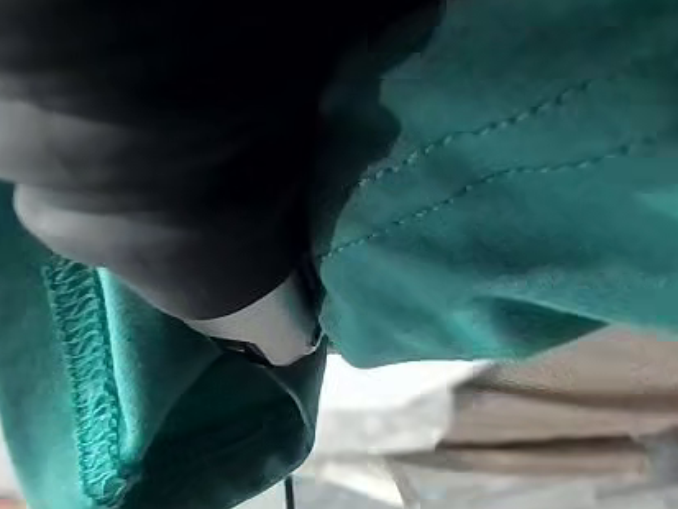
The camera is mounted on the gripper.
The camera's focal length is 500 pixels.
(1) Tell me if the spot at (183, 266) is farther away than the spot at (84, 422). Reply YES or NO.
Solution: NO
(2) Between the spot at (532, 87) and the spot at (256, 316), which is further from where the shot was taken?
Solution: the spot at (256, 316)
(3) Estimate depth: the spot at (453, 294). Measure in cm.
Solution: Maybe 7.4 cm.
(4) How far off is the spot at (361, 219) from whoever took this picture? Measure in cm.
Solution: The depth is 6.8 cm.
